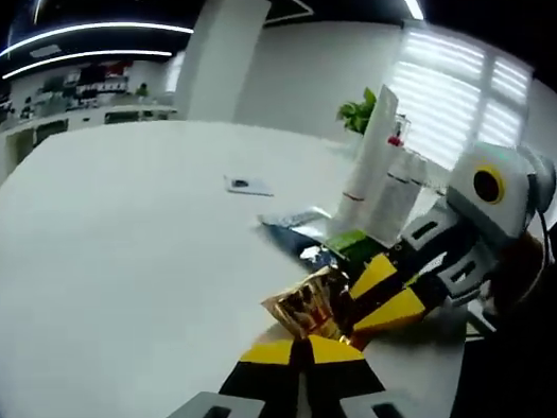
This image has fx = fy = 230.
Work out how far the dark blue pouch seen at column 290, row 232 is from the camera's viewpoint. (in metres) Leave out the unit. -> 0.226
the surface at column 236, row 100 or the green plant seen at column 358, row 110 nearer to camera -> green plant seen at column 358, row 110
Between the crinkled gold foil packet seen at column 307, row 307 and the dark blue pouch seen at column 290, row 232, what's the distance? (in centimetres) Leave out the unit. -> 11.0
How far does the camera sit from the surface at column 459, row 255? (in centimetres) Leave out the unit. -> 13.5
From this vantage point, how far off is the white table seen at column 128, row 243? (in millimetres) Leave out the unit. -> 157
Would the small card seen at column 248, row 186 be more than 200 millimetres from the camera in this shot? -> yes
